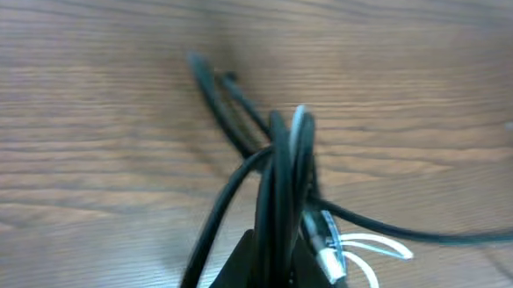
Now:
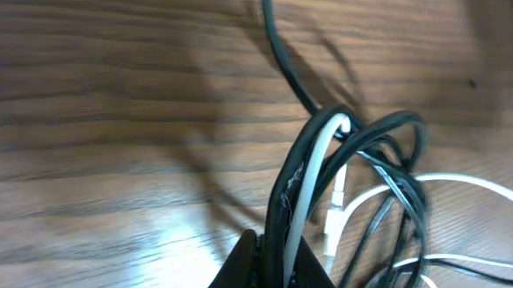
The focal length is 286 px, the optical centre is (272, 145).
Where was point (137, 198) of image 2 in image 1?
[140, 186]
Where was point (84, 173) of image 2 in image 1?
[118, 172]
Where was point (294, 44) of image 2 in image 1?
[225, 113]
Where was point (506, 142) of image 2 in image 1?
[410, 171]
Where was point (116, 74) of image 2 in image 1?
[136, 130]
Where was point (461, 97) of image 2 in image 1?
[355, 138]
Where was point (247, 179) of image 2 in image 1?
[197, 182]
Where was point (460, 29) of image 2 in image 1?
[347, 97]
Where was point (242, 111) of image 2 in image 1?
[195, 146]
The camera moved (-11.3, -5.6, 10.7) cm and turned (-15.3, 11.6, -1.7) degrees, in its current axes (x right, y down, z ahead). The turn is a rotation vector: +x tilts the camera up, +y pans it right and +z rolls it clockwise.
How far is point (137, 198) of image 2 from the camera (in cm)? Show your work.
Match in image 1: (140, 186)
Lens distortion: small
With the camera's turn undone = (140, 186) rotated by (15.3, -11.6, 1.7) degrees = (61, 104)
Shift in y = 104 - 198 = -94 px
Pixels from centre = 104 - 145 = -41 px
Depth = (focal length * move down - pixels from centre * move ahead) / shift = (286 * (-5.6) - (-41) * 10.7) / (-94) = (-1601.6 - (-438.7)) / (-94) = -1162.9 / (-94) = 12.4 cm
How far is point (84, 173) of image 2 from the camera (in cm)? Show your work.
Match in image 1: (118, 172)
Lens distortion: small
With the camera's turn undone = (118, 172) rotated by (15.3, -11.6, 1.7) degrees = (30, 87)
Shift in y = 87 - 173 = -86 px
Pixels from centre = 87 - 145 = -58 px
Depth = (focal length * move down - pixels from centre * move ahead) / shift = (286 * (-5.6) - (-58) * 10.7) / (-86) = (-1601.6 - (-620.6)) / (-86) = -981 / (-86) = 11.4 cm
